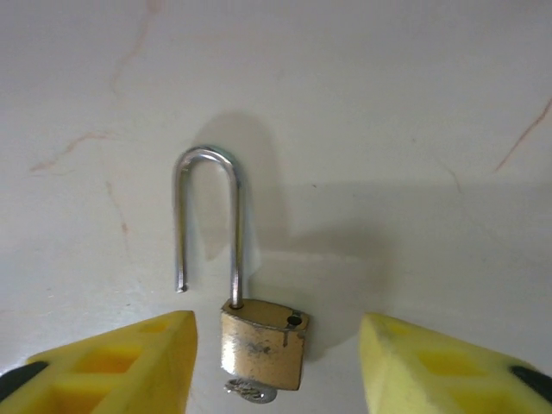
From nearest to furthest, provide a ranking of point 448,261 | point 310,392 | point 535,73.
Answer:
1. point 535,73
2. point 448,261
3. point 310,392

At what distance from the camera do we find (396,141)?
0.088 meters

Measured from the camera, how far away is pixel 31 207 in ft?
0.450

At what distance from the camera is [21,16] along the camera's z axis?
0.107 meters

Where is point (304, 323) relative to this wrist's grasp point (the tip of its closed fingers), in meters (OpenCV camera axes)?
(0.008, 0.004, 0.016)

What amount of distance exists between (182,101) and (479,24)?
7.8cm

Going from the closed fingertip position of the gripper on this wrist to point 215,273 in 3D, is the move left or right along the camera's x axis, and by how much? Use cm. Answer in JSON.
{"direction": "left", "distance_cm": 2.3}

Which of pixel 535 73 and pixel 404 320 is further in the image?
pixel 404 320

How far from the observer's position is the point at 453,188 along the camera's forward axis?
0.088m

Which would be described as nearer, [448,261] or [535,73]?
[535,73]

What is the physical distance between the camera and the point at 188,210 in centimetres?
11.5

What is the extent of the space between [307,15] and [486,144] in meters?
0.054

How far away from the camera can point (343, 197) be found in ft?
0.320

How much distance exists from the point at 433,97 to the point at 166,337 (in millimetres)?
84

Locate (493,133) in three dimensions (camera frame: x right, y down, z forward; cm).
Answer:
(5.3, -1.8, 8.1)

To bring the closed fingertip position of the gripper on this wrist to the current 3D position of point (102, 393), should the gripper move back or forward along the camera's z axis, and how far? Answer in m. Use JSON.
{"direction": "back", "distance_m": 0.035}

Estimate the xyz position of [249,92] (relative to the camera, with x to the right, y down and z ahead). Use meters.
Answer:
(-0.007, -0.032, 0.094)

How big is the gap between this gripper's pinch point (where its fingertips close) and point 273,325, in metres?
0.015

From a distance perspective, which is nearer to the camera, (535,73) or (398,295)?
(535,73)

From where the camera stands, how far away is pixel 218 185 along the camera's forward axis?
0.108 metres

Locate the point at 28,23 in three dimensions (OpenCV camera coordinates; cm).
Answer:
(-7.8, -5.8, 10.7)

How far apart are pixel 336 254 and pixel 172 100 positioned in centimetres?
6.9

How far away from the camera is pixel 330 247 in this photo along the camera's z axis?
10.4 centimetres

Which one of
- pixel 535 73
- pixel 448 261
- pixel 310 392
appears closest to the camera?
pixel 535 73

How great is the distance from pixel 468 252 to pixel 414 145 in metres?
0.034

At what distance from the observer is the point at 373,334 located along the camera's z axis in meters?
0.082

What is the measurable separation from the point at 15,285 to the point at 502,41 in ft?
0.679
